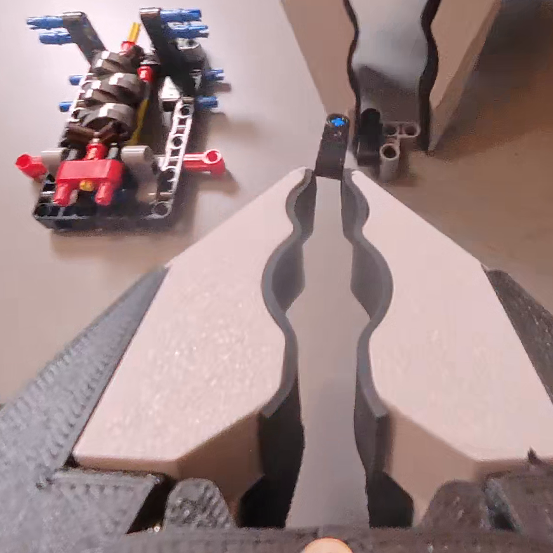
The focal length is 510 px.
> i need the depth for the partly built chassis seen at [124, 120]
Approximately 7.7 inches
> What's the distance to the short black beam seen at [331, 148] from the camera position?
Approximately 5.5 inches
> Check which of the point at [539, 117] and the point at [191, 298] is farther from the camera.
The point at [539, 117]
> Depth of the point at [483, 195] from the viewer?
Approximately 7.3 inches
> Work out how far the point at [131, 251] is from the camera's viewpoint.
Approximately 8.1 inches
